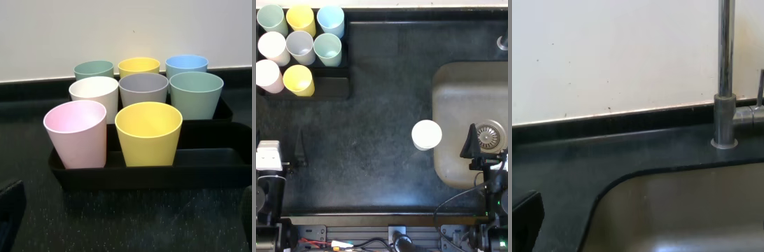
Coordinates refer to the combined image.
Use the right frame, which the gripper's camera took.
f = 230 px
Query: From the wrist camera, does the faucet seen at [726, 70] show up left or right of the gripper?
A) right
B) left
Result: A)
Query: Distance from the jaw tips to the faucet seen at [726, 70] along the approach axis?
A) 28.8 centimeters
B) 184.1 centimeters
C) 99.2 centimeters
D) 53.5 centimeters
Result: A)
